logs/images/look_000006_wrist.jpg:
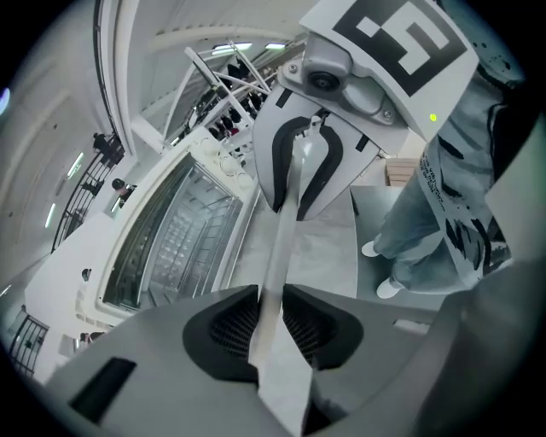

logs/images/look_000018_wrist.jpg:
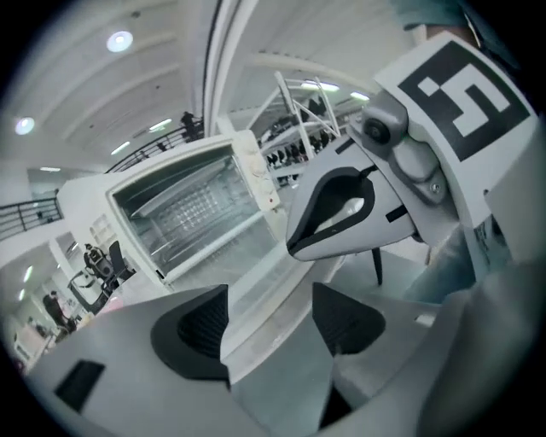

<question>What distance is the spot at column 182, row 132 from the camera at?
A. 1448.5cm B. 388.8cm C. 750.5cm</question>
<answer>B.</answer>
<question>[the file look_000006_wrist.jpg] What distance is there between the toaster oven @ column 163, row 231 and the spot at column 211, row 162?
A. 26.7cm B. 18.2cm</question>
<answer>B.</answer>
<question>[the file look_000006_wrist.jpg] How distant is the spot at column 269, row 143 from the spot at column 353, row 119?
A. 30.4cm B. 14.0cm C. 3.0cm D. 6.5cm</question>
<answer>D.</answer>
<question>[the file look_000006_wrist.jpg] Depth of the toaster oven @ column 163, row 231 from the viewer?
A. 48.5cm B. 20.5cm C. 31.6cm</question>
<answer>B.</answer>
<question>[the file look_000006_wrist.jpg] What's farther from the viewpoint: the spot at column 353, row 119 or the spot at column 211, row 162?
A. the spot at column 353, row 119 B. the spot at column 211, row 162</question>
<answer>B.</answer>
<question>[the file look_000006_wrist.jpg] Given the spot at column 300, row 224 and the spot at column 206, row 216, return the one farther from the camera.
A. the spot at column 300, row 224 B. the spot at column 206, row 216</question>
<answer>B.</answer>
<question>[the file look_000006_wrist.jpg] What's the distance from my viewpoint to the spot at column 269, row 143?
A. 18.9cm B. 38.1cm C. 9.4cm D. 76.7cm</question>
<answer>C.</answer>
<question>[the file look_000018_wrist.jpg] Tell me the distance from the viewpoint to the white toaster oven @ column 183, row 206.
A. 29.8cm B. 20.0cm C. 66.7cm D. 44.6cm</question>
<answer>D.</answer>
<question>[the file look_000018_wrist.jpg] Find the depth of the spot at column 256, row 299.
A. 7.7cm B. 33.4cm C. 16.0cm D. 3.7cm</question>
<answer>C.</answer>
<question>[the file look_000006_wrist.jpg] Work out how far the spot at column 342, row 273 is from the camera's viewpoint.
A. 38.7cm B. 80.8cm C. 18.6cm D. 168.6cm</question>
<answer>C.</answer>
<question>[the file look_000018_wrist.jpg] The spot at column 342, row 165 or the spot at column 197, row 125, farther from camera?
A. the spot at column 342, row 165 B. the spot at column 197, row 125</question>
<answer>B.</answer>
